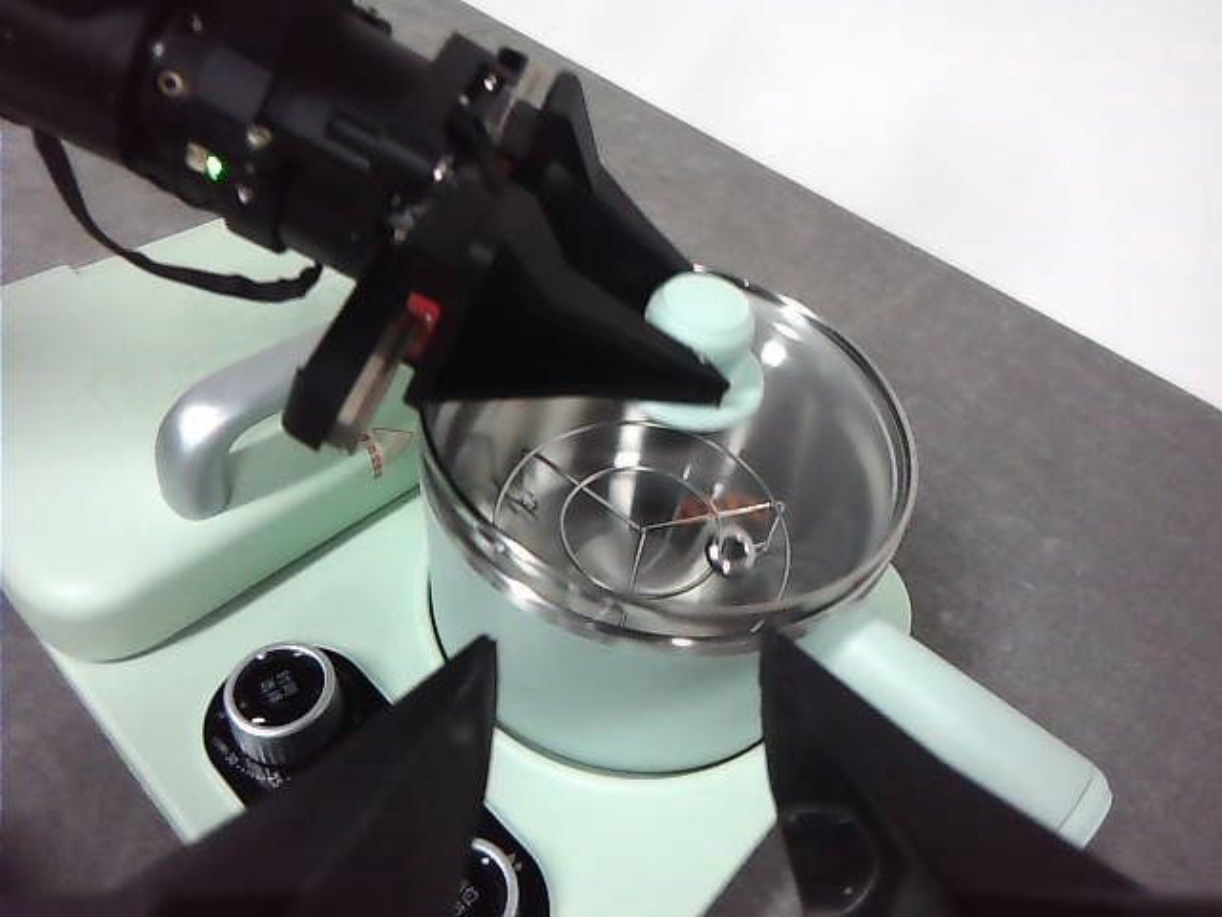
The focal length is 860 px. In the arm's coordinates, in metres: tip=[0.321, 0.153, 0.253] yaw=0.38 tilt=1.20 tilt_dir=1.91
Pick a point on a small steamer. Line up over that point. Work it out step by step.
Small steamer: at (631, 660)
Going straight down, the gripper lands: below the image
Offset right in the image ≈ 0.010 m
Offset up in the image ≈ 0.061 m
Image right, in the arm's axes = (cos(yaw), sin(yaw)) = (cos(0.38), sin(0.38)) = (0.929, 0.371)
Image up, in the arm's axes = (-sin(yaw), cos(yaw)) = (-0.371, 0.929)
Move = offset right * image right + offset up * image up = 0.010 * (0.929, 0.371) + 0.061 * (-0.371, 0.929) = (-0.013, 0.060) m
Goal = tip + move = (0.321, 0.153) + (-0.013, 0.060) = (0.308, 0.213) m
Distance to move = sqrt((-0.013)^2 + 0.060^2) = 0.061 m
Lined up already (within 0.02 m)? 0.061 >= 0.02, so no
